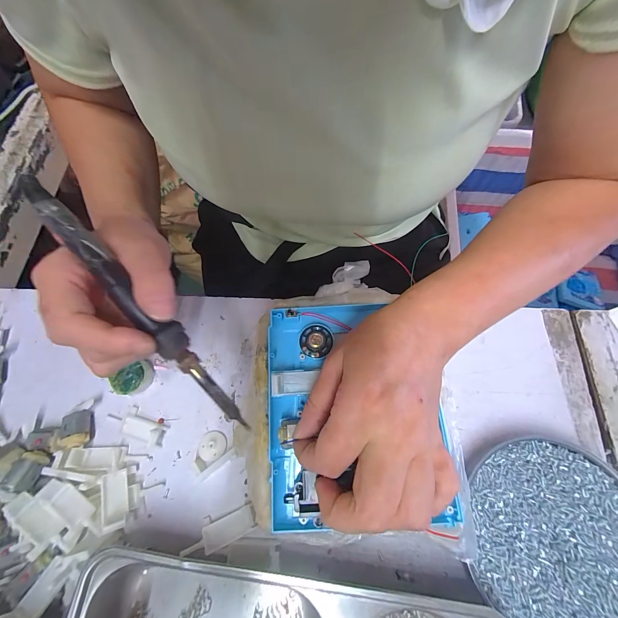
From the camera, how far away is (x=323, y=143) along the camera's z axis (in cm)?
19.0

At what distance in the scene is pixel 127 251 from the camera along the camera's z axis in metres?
0.18

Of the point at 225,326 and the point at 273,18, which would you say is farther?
the point at 225,326

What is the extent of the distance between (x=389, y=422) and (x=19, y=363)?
350 mm

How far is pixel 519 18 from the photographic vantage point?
0.13 metres

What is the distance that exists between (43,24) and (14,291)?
0.811ft

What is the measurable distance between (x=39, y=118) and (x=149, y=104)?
1.034ft

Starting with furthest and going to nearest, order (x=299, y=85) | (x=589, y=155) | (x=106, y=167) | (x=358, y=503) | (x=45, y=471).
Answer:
1. (x=106, y=167)
2. (x=45, y=471)
3. (x=589, y=155)
4. (x=299, y=85)
5. (x=358, y=503)

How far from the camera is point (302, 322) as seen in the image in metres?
0.25

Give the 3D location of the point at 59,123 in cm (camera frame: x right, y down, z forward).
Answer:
(-24.6, -18.3, 28.1)

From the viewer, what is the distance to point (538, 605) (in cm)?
19.6

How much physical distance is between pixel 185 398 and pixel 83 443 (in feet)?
0.30

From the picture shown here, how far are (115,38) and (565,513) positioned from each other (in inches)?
18.01

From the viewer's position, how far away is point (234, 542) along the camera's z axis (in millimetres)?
218

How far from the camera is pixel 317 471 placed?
16.1 centimetres

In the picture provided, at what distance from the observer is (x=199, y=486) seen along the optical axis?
242 millimetres

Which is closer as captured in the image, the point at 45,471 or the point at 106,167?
the point at 45,471

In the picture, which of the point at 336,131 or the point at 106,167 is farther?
the point at 106,167

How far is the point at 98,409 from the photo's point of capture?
0.26 metres

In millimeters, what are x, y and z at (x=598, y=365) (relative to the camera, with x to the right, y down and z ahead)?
(268, 52, 264)

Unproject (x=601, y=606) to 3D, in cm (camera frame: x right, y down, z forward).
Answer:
(20.0, 20.3, 19.5)

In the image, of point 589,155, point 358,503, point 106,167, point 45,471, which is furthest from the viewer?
point 106,167

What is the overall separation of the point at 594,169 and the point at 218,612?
0.42 meters
